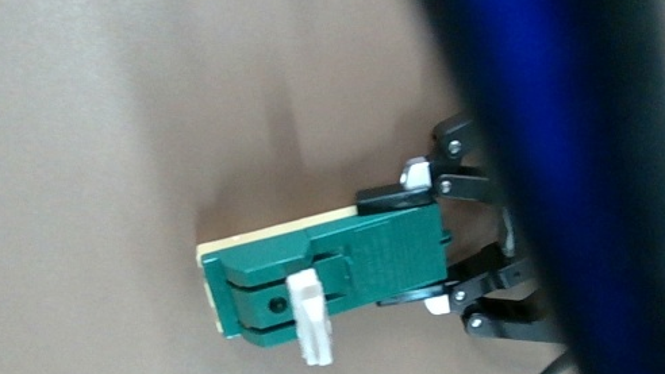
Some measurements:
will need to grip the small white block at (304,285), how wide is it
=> about 13 mm
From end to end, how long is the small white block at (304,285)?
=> about 41 mm
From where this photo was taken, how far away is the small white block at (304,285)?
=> about 210 mm
